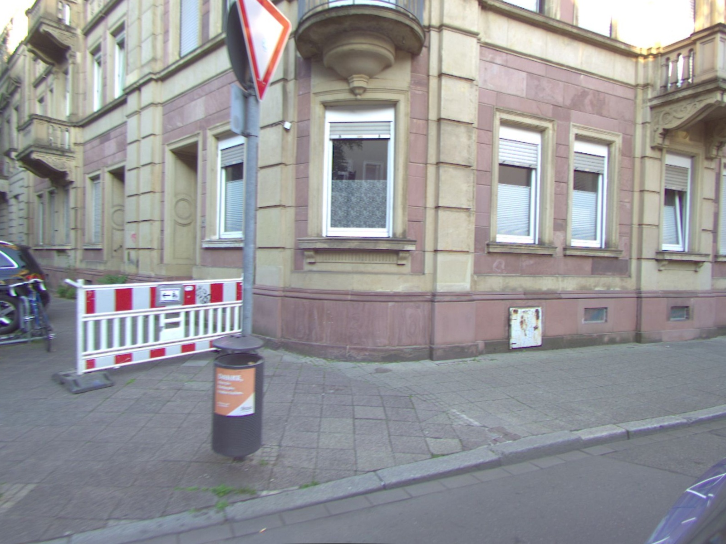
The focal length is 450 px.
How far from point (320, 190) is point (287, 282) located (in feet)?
4.61

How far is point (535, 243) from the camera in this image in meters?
7.38

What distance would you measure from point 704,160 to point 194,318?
10.3 meters

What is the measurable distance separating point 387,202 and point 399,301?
1396 millimetres

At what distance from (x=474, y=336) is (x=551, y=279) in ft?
6.21

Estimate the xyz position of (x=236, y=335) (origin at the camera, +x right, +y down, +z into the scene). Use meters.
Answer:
(-1.75, 0.84, 6.14)

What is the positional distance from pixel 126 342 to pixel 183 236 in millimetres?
3527

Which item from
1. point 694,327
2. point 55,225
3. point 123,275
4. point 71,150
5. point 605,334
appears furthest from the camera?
point 55,225

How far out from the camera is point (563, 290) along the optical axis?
25.2 ft

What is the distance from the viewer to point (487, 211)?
7.02 m

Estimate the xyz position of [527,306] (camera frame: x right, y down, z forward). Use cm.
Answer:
(258, 52, 726)

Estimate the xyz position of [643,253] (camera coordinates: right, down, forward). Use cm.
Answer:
(514, -33, 856)

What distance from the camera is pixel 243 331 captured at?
23.9 feet

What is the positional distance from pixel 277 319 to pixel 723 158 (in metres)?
9.81

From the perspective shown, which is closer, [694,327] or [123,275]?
[694,327]

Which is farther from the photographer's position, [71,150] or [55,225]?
[55,225]

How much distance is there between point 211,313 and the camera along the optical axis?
26.5ft

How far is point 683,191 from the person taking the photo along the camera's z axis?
9514 millimetres

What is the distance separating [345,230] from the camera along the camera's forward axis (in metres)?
6.65

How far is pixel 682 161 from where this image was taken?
9.11 m

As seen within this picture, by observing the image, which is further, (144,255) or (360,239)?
(144,255)

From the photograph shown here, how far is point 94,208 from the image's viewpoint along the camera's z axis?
42.3 ft

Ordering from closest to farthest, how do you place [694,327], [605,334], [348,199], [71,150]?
[348,199], [605,334], [694,327], [71,150]
